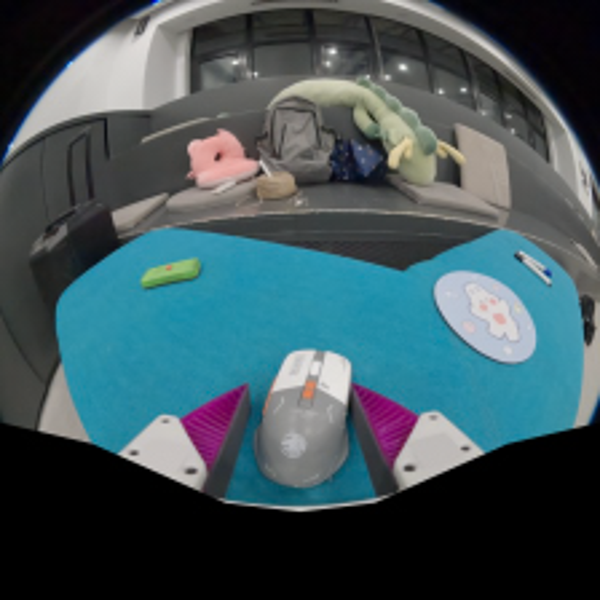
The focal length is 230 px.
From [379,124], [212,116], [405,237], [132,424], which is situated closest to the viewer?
[132,424]

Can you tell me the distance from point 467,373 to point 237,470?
0.783 feet

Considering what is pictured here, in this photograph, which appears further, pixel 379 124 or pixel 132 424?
pixel 379 124

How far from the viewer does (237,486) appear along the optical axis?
0.129 m

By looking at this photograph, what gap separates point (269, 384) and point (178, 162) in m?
1.294

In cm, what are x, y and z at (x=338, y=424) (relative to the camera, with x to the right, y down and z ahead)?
(2.3, 7.6, 12.7)

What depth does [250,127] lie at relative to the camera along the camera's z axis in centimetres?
91.7

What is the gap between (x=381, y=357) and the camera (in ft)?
0.739

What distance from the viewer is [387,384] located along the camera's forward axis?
0.654 feet

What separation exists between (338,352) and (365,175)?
2.961ft

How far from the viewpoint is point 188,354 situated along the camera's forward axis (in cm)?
23.6

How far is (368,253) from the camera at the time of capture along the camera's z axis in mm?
696

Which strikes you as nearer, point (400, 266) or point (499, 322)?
point (499, 322)

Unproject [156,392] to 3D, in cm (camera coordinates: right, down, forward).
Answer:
(-14.8, 9.6, 19.4)

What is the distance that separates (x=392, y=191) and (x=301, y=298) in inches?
31.88

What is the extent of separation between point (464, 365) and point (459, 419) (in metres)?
0.068

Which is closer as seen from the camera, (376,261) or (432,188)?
(376,261)

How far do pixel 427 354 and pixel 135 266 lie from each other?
0.560m

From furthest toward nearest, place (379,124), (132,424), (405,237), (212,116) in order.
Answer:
(212,116) > (379,124) > (405,237) > (132,424)

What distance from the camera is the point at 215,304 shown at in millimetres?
307

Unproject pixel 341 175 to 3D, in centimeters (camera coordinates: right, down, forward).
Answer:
(18.7, -56.2, 95.2)

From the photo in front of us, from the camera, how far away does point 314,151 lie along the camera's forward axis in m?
0.866

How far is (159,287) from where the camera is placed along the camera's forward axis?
1.138ft
